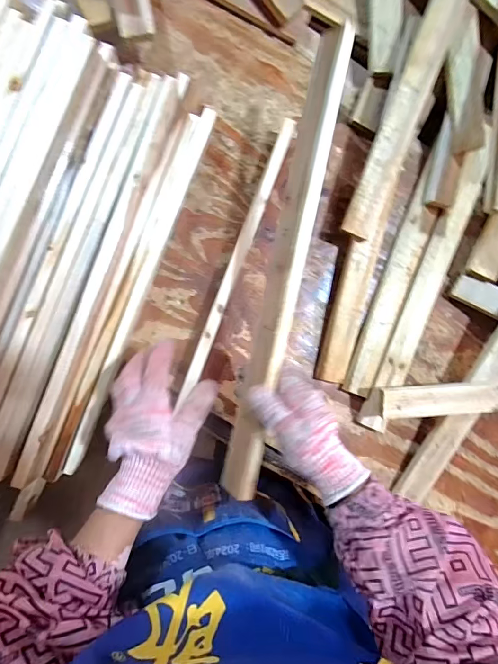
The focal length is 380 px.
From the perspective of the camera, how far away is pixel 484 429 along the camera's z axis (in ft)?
1.906

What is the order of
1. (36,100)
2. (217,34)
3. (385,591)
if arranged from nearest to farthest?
(385,591) → (36,100) → (217,34)

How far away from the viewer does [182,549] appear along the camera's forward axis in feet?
1.305

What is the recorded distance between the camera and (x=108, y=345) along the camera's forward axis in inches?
18.98

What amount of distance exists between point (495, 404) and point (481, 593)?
0.284m

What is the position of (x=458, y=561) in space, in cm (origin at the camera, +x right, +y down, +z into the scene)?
(18.1, 19.7, 32.6)

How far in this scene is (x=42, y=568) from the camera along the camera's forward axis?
0.292 metres

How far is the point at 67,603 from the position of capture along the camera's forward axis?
288 millimetres

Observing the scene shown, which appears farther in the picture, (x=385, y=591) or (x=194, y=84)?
(x=194, y=84)

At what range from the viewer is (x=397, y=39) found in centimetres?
51.4

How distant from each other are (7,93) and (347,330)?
0.499 metres

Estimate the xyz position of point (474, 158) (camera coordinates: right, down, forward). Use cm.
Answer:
(32.9, -25.3, 55.3)

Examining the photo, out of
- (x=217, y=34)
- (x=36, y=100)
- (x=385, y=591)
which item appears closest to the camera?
(x=385, y=591)

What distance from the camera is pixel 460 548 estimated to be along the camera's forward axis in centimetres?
33.6

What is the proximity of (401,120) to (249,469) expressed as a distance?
18.45 inches

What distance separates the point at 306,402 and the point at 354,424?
20.9 cm

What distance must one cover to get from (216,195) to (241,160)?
62 mm

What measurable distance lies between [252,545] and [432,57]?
2.041ft

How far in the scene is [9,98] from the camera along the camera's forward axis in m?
0.425

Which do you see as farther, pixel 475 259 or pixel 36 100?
pixel 475 259

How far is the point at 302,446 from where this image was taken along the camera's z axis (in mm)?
368

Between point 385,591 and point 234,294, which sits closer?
point 385,591

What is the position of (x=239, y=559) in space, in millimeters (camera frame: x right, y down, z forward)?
(-10, 237, 396)
